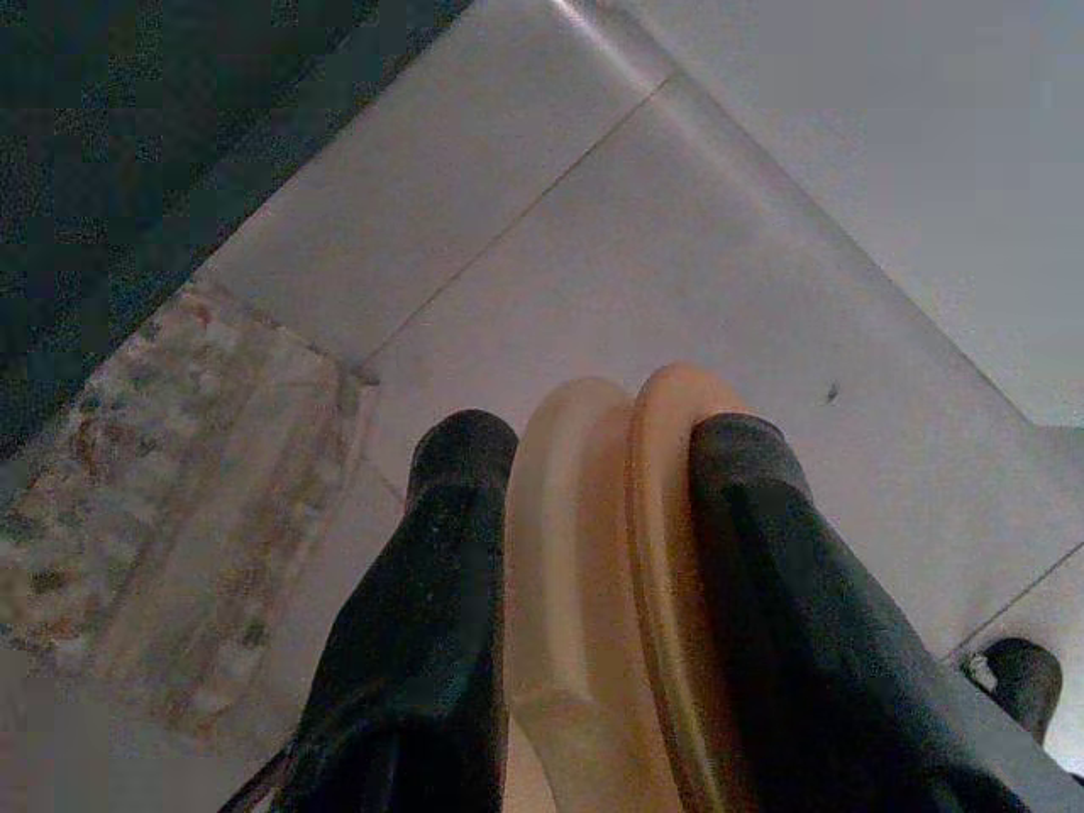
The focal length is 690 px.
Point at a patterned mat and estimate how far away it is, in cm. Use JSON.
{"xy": [163, 508], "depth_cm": 59.9}
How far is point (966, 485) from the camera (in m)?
0.598
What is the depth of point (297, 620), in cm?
61.5
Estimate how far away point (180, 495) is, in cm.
60.1
